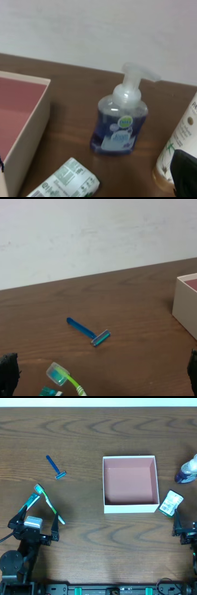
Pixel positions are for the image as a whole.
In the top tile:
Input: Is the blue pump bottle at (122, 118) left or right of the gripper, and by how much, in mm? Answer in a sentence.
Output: In the left-right direction, the blue pump bottle at (122, 118) is displaced from the claw by 57 millimetres right.
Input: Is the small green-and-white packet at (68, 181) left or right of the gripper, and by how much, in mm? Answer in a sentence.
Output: In the left-right direction, the small green-and-white packet at (68, 181) is displaced from the claw by 20 millimetres left.
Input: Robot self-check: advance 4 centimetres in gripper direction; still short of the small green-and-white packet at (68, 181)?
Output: yes
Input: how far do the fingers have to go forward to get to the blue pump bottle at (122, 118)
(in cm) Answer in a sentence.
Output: Along where the gripper points, the separation between its tips and the blue pump bottle at (122, 118) is 15.5 centimetres.
